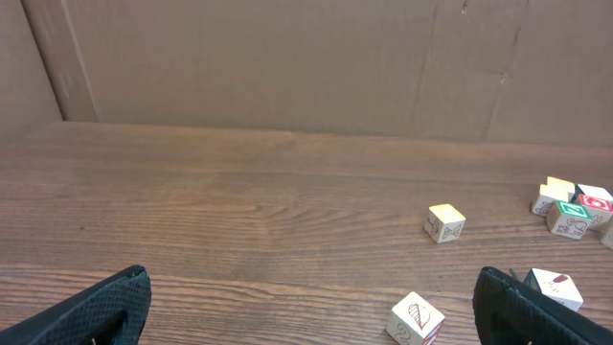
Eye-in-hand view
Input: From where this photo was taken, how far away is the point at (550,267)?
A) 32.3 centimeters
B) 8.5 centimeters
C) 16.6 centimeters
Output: A) 32.3 centimeters
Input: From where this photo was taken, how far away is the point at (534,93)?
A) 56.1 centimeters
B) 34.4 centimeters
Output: A) 56.1 centimeters
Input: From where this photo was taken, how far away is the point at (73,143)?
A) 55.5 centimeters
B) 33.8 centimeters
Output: A) 55.5 centimeters
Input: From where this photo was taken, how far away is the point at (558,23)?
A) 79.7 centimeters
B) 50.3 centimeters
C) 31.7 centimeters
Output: B) 50.3 centimeters
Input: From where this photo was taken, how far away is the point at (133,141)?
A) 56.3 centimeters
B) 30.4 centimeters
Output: A) 56.3 centimeters
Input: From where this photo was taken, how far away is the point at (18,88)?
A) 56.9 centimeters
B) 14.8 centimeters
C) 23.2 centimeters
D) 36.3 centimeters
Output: A) 56.9 centimeters
